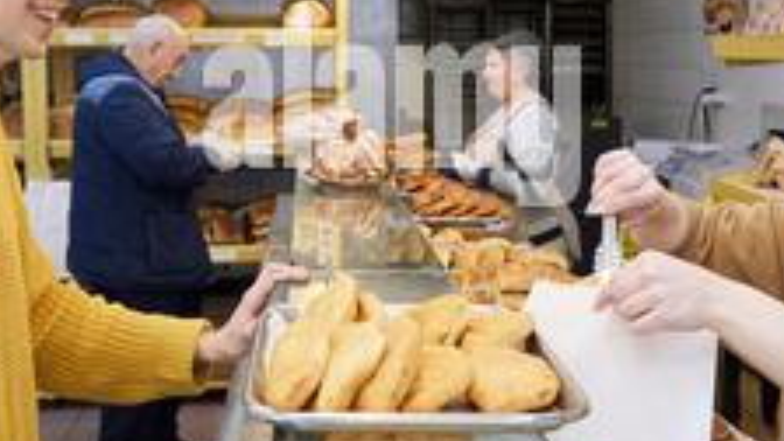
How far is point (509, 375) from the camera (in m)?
1.243
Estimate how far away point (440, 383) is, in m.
1.270
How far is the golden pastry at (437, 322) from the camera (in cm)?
149.6
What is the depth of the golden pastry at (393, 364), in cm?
126.4
